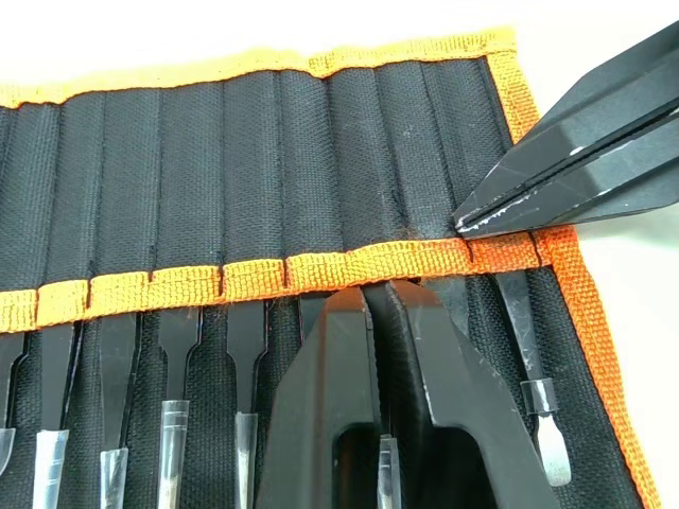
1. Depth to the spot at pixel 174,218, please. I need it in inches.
Approximately 4 in.
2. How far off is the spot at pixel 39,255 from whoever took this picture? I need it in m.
The depth is 0.11 m.
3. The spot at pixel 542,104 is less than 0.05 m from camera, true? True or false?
False
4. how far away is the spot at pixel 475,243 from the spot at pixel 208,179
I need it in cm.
~7 cm
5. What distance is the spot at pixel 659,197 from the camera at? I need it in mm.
Roughly 88 mm from the viewpoint.
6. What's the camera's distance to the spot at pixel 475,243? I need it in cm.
I'd estimate 11 cm.
